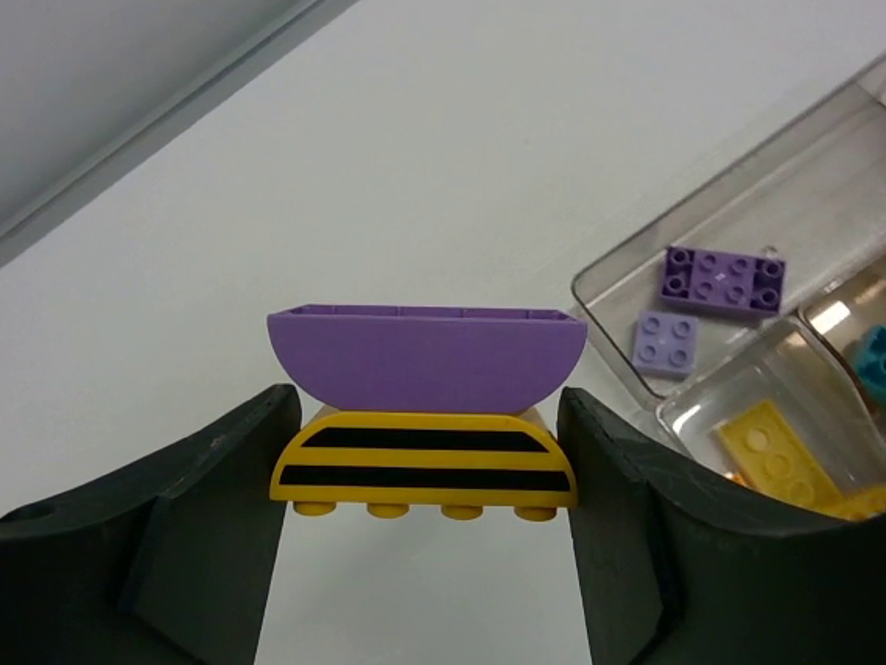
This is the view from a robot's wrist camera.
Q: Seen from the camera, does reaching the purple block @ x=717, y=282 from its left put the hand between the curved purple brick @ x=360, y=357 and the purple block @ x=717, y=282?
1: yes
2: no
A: 1
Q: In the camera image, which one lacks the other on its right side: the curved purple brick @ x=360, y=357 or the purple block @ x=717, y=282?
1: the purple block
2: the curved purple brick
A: 1
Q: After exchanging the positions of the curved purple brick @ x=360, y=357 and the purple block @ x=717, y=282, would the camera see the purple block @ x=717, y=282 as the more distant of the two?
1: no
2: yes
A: 1
